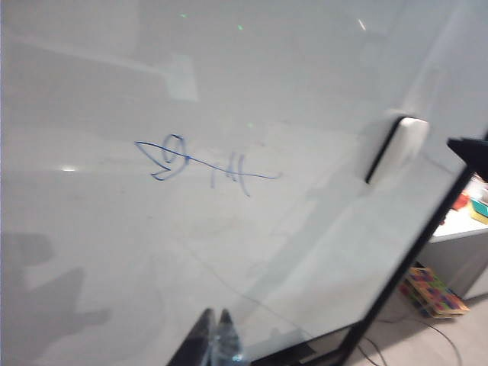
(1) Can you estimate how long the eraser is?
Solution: 4.5 inches
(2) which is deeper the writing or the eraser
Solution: the eraser
